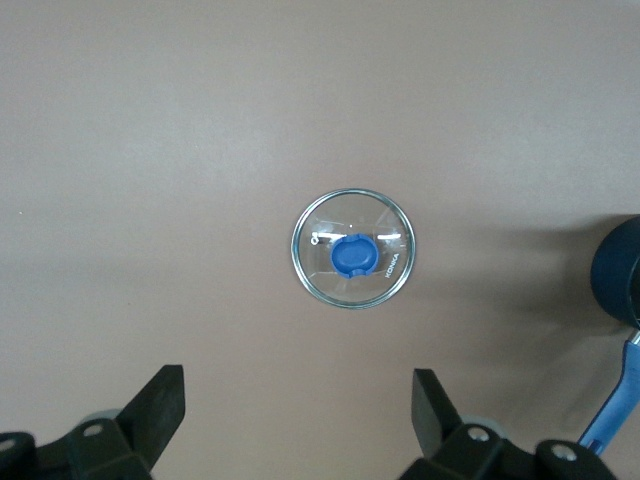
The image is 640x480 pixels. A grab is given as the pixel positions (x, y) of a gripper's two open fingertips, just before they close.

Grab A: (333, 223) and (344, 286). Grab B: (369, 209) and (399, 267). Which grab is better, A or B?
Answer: A

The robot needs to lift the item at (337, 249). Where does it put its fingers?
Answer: [[323, 257], [383, 247]]

